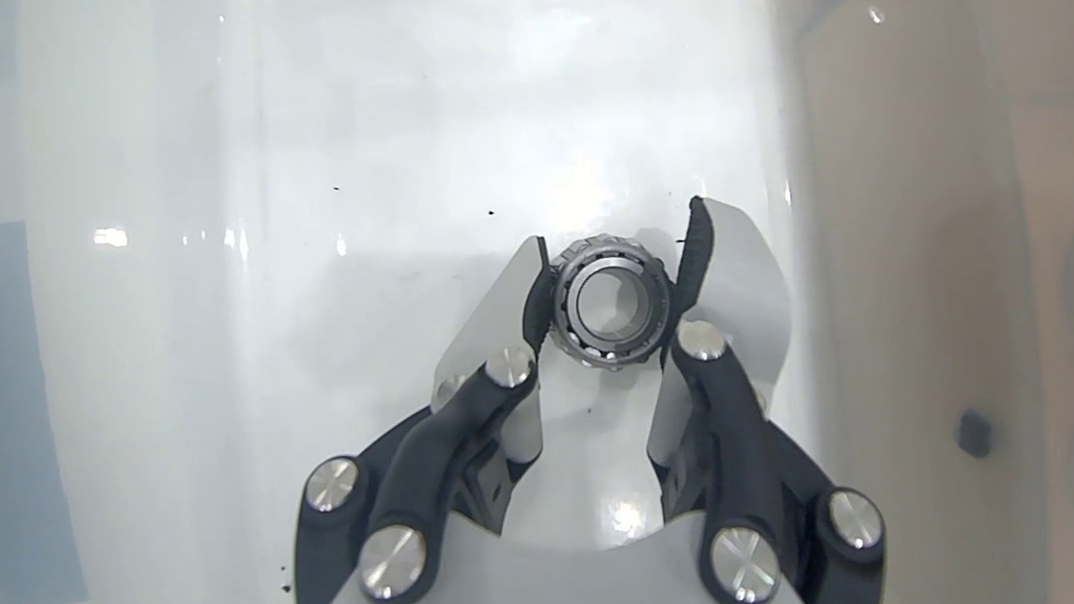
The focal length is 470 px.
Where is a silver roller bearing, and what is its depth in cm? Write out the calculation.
Pixel: (611, 292)
Endpoints: (611, 369), (613, 236)
Apparent size = √((613 - 611)² + (369 - 236)²) = 133 px
Real size ≈ 3.4 cm
Distance from the camera = focal length · real size / apparent size = 470 · 3.4 / 133 = 12.0 cm
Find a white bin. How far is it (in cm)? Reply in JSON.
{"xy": [322, 27], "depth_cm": 13.7}
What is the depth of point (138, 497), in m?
0.126
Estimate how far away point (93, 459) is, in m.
0.125
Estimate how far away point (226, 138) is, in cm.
13.3
